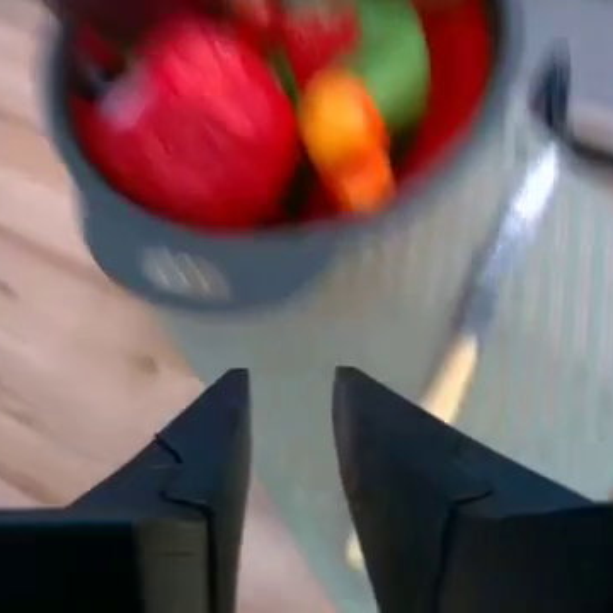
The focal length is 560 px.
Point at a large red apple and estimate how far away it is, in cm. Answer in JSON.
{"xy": [188, 130], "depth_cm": 19.7}
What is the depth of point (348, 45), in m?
0.22
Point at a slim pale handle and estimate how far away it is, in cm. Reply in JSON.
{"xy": [448, 390], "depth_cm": 25.4}
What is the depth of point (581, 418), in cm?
24.3
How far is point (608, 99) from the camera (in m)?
0.41
